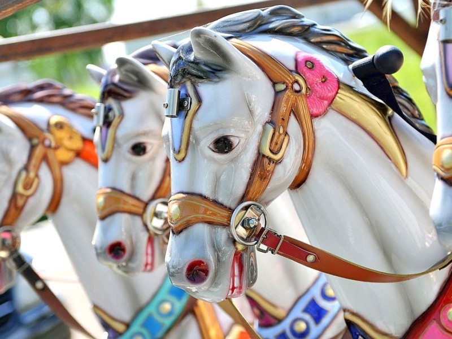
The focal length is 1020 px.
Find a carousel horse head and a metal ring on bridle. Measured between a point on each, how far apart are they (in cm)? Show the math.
Carousel horse head: at (252, 135), depth: about 124.0 cm
Metal ring on bridle: at (235, 216), depth: about 123.6 cm
Gap in the image plane: about 10.1 cm
Depth gap = 124.0 - 123.6 = 0.4 cm
Distance = sqrt(gap in the image plane^2 + depth gap^2) = sqrt(10.1^2 + 0.4^2) = 10.1 cm
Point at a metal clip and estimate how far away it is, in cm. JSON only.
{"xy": [175, 103], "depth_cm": 124.7}
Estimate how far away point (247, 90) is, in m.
1.241
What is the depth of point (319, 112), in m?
1.265
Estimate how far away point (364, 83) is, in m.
1.305
